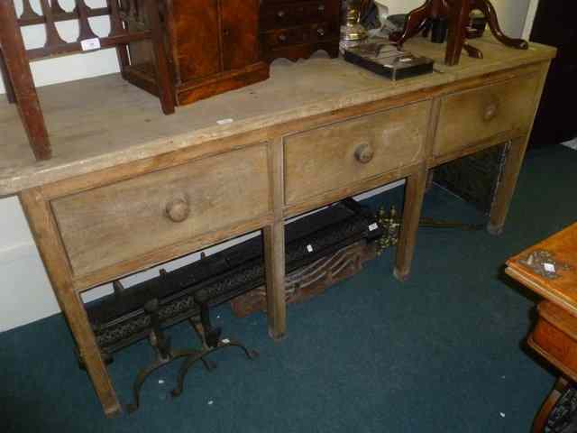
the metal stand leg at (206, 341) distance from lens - 2.48 m.
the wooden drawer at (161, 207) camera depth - 2.04 m.
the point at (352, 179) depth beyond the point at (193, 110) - 0.32 m.
